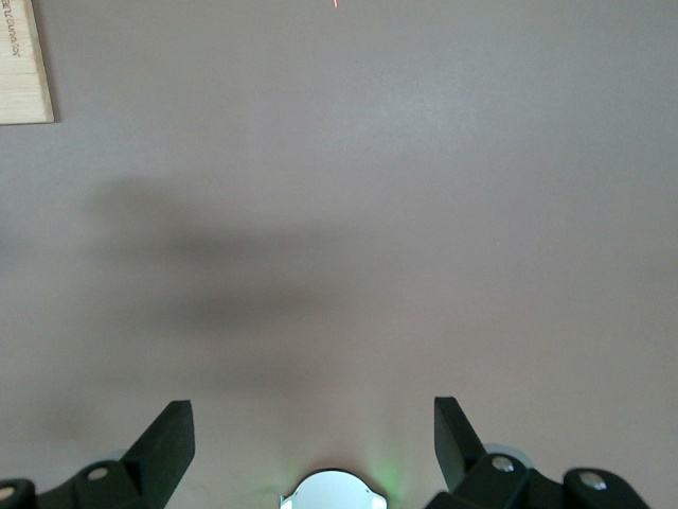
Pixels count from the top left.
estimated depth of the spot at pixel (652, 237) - 0.610 m
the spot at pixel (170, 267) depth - 0.638 m
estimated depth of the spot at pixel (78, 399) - 0.697 m
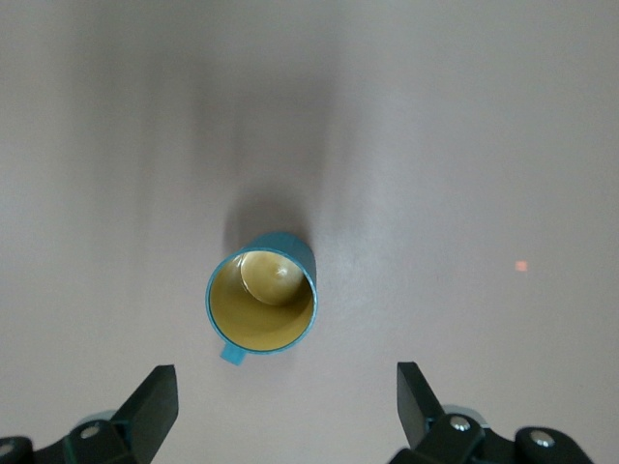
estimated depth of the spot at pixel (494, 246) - 0.349 m
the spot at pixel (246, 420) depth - 0.385 m
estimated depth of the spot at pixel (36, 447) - 0.399 m
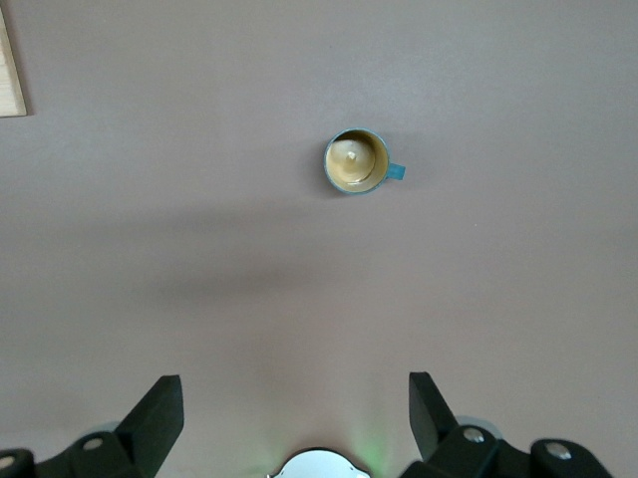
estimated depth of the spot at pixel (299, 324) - 0.630 m
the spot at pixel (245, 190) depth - 0.575 m
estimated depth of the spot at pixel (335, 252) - 0.599 m
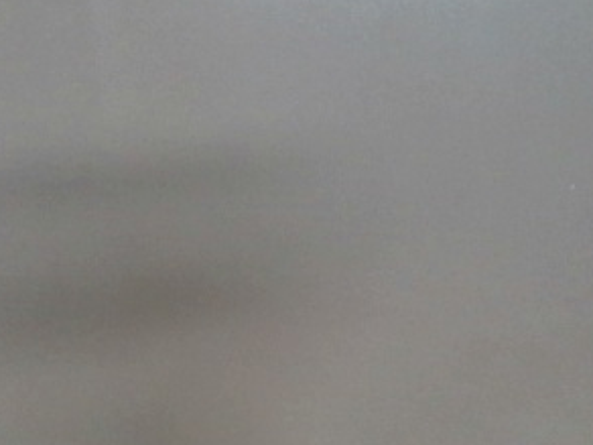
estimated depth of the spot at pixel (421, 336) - 0.656 m
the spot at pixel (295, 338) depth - 0.655 m
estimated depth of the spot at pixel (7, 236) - 0.631 m
